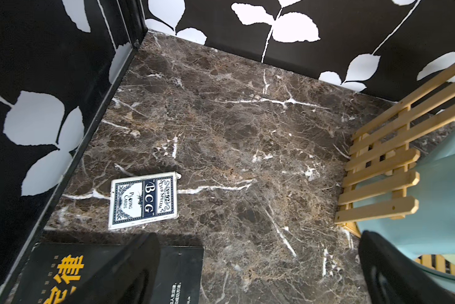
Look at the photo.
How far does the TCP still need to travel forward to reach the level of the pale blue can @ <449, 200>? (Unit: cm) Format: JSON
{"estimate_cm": 12.1}
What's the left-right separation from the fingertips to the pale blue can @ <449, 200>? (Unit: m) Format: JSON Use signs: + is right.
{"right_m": 0.229}
